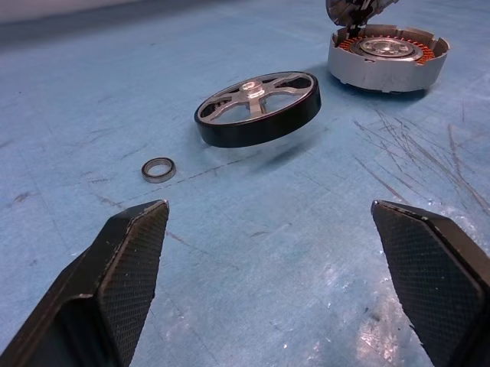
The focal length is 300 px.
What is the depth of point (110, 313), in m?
0.06
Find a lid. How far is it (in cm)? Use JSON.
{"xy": [347, 13], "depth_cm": 26.8}
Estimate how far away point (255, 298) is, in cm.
12.9
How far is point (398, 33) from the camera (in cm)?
28.1
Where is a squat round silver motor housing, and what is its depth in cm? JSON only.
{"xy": [385, 65], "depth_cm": 22.8}
